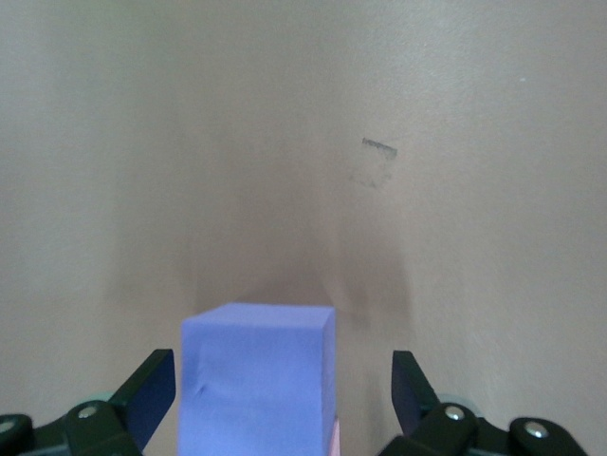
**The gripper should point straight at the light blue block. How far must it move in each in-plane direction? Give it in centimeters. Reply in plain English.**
Getting the TCP in line with the light blue block takes 0.8cm to the left and 1.5cm up.

